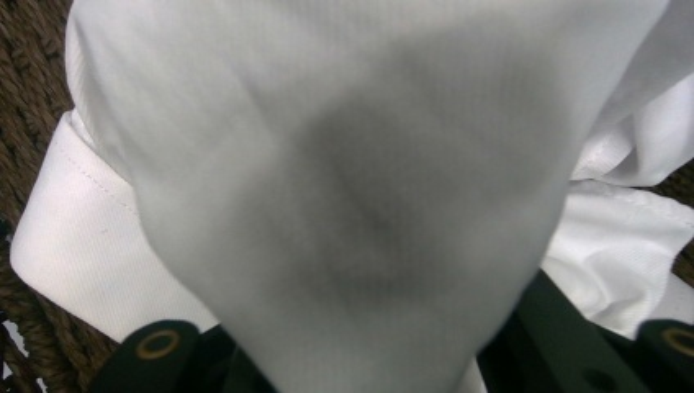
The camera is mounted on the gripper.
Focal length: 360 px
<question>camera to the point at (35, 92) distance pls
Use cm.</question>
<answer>13.3 centimeters</answer>
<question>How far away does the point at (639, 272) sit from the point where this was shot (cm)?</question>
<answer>11.2 centimeters</answer>
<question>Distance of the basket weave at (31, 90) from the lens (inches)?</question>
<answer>5.2 inches</answer>
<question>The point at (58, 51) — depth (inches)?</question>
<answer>5.2 inches</answer>
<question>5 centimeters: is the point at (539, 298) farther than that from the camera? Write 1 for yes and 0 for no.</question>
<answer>1</answer>
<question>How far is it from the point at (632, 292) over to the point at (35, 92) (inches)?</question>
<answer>8.7 inches</answer>
